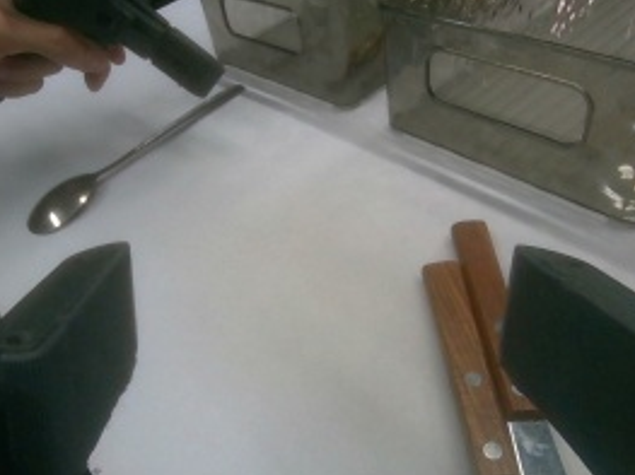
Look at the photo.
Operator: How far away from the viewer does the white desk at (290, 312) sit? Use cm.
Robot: About 24.0 cm from the camera.
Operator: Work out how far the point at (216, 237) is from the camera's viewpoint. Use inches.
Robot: Somewhere near 11.0 in.
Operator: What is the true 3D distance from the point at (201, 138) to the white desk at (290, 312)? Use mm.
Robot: approx 165 mm
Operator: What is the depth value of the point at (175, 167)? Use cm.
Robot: Estimated at 33.1 cm.
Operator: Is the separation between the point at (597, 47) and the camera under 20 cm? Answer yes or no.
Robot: no
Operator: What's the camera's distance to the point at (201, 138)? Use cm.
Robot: Somewhere near 35.1 cm.
